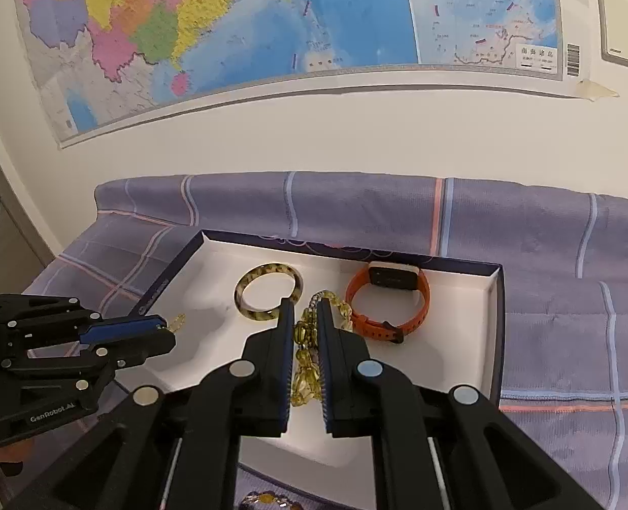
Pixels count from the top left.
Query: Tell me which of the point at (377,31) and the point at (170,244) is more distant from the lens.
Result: The point at (170,244) is farther.
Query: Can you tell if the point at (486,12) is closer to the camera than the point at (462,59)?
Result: Yes
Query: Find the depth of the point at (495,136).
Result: Maybe 238 millimeters.
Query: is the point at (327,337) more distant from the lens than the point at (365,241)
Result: No
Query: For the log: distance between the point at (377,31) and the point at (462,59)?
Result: About 77 millimeters apart.
